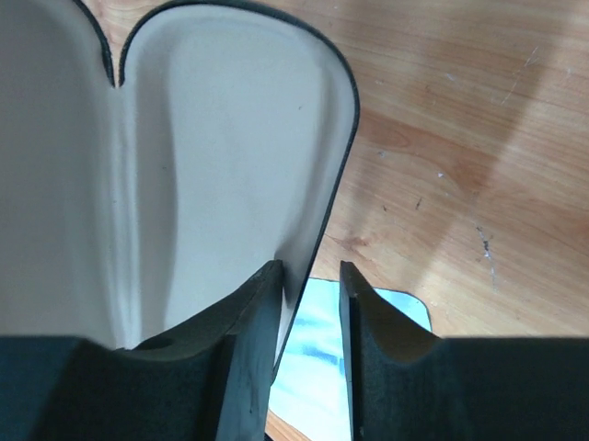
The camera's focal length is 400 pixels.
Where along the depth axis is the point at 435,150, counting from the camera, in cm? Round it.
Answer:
Around 17 cm.
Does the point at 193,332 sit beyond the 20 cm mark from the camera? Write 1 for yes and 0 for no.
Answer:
0
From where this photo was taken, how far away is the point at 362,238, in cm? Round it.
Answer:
The point at 362,238 sits about 21 cm away.
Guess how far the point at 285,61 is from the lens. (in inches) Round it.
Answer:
I'd say 5 in.
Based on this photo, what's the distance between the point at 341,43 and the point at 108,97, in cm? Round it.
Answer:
Best guess: 11 cm.
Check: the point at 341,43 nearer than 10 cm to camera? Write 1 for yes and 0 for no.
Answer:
0
